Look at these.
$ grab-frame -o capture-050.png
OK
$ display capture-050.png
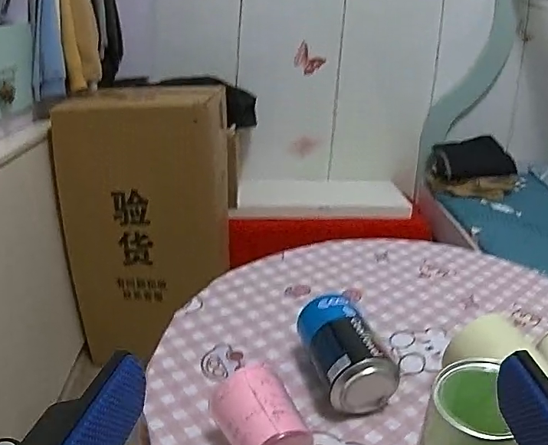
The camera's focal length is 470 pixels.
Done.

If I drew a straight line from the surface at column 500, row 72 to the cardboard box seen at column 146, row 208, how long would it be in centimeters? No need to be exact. 149
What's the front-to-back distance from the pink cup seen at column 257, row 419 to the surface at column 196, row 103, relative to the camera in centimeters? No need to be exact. 78
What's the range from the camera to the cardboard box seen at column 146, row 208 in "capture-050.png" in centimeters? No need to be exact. 120
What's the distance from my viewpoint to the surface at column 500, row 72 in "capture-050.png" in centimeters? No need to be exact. 172
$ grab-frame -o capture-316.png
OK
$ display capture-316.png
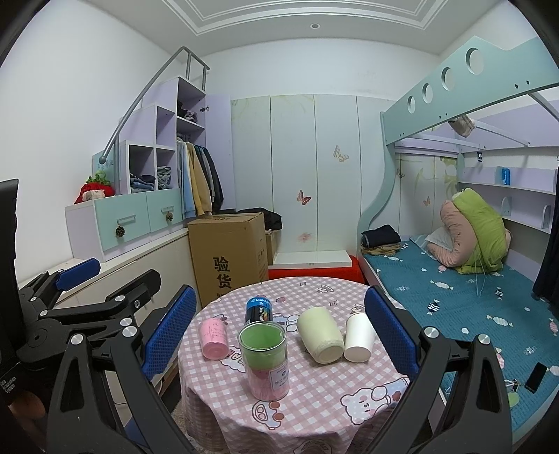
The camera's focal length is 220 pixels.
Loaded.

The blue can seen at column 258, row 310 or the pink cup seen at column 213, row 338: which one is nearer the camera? pink cup
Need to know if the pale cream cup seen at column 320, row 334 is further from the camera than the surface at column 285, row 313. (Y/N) N
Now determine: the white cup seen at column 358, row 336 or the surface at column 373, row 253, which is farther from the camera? surface at column 373, row 253
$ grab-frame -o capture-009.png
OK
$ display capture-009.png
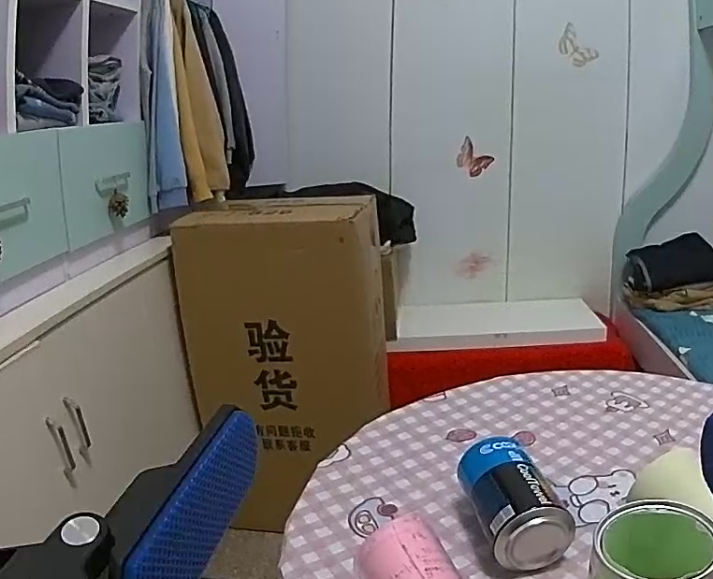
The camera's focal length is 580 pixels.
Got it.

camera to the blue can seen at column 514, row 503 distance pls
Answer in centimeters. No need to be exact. 39
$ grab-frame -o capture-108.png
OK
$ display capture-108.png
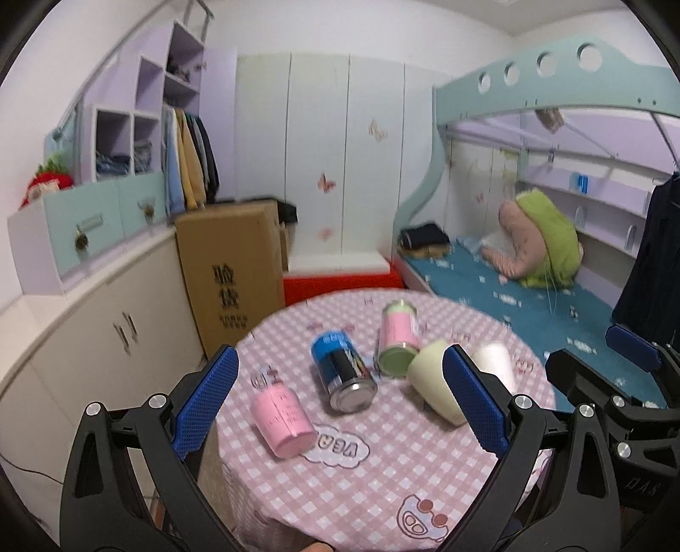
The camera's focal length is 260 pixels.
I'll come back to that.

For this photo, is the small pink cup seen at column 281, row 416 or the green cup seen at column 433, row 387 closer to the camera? small pink cup
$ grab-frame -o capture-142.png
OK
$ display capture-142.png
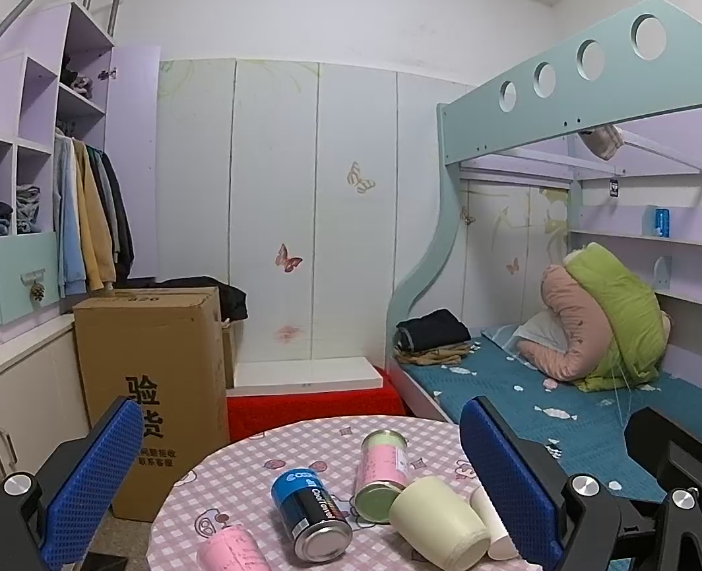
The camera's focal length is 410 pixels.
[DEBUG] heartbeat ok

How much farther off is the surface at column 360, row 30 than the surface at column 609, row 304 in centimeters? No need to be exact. 36
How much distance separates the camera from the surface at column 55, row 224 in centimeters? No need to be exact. 109
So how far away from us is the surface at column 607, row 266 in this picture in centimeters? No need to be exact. 154
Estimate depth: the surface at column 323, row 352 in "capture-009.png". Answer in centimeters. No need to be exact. 127
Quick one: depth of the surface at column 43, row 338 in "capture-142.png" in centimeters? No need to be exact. 87
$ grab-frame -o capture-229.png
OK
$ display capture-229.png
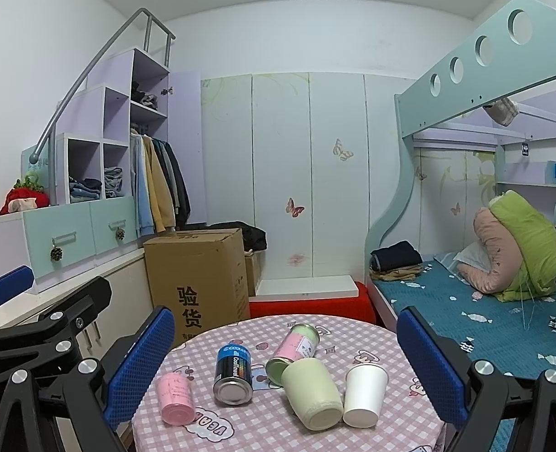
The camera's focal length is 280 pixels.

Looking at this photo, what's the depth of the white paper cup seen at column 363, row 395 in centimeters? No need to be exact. 33
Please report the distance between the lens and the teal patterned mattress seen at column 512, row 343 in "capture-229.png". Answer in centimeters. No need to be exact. 75
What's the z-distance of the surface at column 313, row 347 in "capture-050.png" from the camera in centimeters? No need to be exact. 42
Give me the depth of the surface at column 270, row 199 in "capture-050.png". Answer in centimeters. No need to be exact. 171
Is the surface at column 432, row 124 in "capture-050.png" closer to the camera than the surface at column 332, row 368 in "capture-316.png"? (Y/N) N
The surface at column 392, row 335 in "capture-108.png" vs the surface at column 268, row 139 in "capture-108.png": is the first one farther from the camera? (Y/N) N
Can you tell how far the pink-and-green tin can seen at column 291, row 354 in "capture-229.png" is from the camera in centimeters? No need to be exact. 45
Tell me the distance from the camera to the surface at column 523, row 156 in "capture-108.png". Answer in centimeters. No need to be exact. 166
